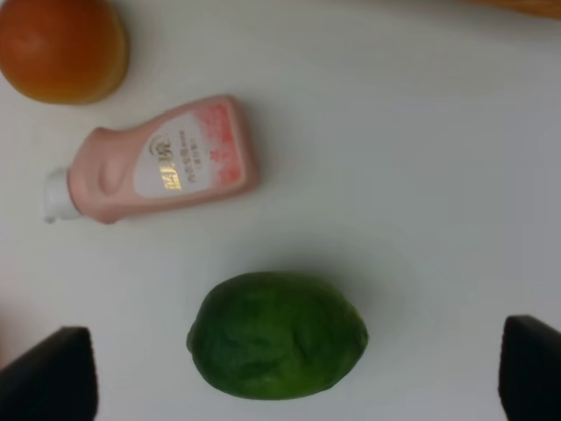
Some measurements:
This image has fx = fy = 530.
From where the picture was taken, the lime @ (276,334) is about 24.2cm away.
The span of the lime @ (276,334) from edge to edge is 6.0cm.
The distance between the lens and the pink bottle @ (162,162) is 27.8cm.
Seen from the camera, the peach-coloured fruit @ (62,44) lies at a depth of 26.8cm.
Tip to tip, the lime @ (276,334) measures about 8.8cm.
